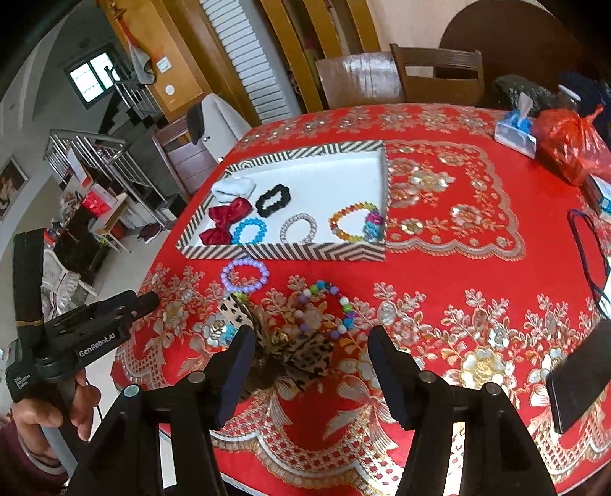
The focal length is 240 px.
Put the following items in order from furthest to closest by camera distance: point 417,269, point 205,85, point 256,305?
point 205,85, point 256,305, point 417,269

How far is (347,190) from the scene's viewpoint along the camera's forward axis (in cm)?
34.6

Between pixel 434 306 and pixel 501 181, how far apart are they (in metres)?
0.268

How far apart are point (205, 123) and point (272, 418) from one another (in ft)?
3.536

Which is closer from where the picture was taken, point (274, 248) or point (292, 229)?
point (274, 248)

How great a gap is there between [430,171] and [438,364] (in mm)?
298

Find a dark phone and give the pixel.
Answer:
[577,382]

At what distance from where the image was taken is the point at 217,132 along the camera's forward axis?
0.840 metres

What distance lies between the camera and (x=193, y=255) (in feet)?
1.180

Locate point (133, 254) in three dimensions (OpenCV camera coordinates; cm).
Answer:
(-190.2, -17.8, 205.7)

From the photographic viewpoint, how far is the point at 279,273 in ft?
0.993

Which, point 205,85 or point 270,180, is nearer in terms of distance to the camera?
point 270,180

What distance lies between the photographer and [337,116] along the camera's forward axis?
540mm

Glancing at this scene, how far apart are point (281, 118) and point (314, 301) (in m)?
1.183

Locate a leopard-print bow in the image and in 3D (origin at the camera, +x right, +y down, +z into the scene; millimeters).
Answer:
[283,351], at (-24, 77, 217)

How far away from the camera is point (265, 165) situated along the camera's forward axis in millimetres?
444

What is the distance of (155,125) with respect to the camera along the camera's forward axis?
94.95 inches

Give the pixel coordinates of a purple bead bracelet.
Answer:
(244, 276)

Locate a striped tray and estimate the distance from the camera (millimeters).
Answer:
[283,252], 291 millimeters

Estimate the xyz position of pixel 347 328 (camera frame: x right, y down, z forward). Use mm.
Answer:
(40, 58, 233)

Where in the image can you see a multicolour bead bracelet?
[325, 309]

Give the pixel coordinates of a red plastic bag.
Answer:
(569, 145)

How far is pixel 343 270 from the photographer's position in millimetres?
276
